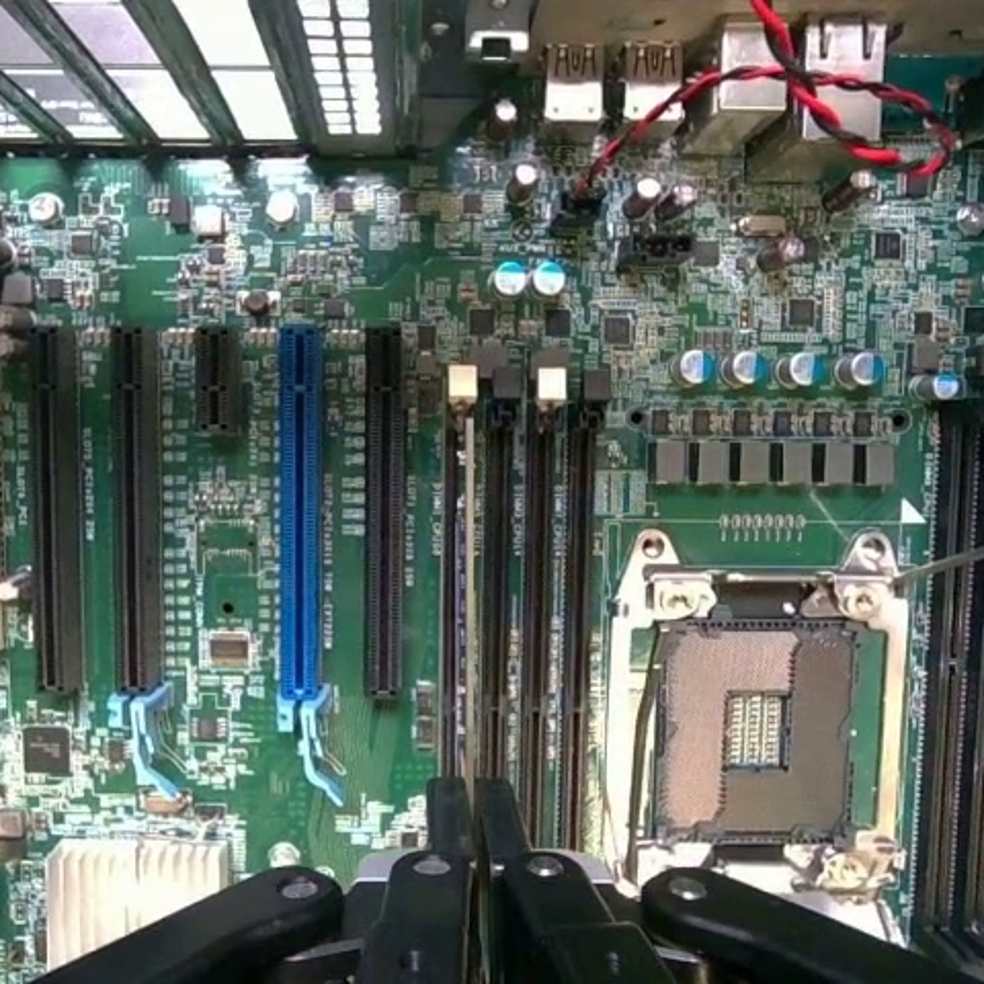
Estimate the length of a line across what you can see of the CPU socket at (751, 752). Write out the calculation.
Actual size ≈ 5.5 cm
Edge pixels: (749, 839), (756, 630)
Size in the image = √((756 − 749)² + (839 − 630)²) = 209 px
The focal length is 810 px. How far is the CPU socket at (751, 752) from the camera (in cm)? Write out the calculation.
Depth = focal length × actual size / size in the image = 810 × 5.5 / 209 = 21.3 cm
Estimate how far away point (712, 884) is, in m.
0.097
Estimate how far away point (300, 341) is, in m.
0.194
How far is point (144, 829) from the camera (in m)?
0.211
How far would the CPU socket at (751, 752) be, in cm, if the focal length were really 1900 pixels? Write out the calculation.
Depth = focal length × actual size / size in the image = 1900 × 5.5 / 209 = 50.0 cm
